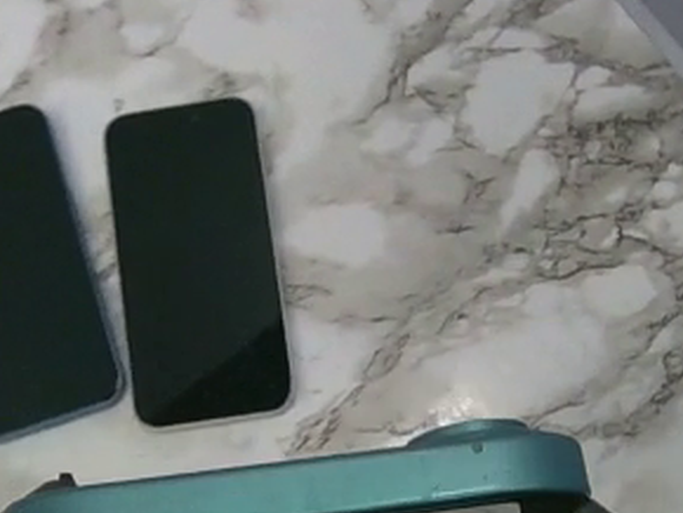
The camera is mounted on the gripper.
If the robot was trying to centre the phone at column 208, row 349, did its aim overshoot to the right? Yes.
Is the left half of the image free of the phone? No.
